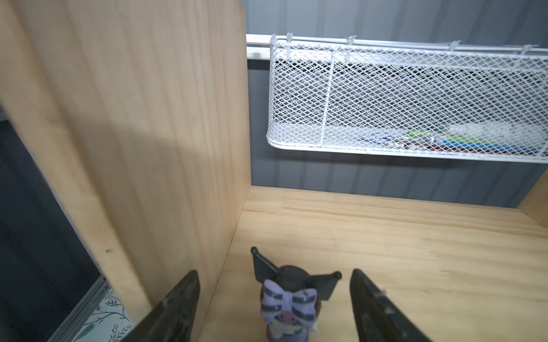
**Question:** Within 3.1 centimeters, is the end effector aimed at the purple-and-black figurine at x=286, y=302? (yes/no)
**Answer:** yes

